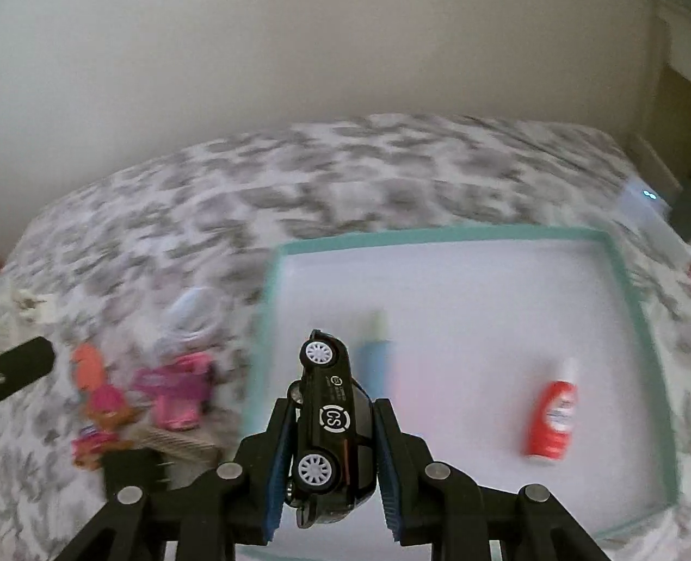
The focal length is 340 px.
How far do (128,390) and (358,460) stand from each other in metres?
0.262

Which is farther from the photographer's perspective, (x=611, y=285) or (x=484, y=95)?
(x=484, y=95)

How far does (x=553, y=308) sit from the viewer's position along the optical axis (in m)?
0.227

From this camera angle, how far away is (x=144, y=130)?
508mm

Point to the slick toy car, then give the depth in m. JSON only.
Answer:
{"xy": [331, 427], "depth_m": 0.094}

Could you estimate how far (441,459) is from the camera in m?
0.181

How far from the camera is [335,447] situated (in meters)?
0.089

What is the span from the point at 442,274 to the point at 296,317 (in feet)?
0.398

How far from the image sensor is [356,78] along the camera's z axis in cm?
43.3

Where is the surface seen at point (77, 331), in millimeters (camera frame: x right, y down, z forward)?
(-324, 52, 307)

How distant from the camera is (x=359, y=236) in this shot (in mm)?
264

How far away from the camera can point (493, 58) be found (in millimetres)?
374

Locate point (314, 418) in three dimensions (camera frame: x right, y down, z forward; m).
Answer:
(-0.009, 0.042, 0.095)

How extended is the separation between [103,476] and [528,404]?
318 millimetres

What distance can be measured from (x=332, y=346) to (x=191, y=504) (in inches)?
2.91

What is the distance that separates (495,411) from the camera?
19.2cm

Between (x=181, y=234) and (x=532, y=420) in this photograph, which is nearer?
(x=532, y=420)

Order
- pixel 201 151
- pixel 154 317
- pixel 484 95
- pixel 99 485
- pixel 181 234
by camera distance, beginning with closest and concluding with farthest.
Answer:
pixel 99 485 → pixel 154 317 → pixel 181 234 → pixel 484 95 → pixel 201 151
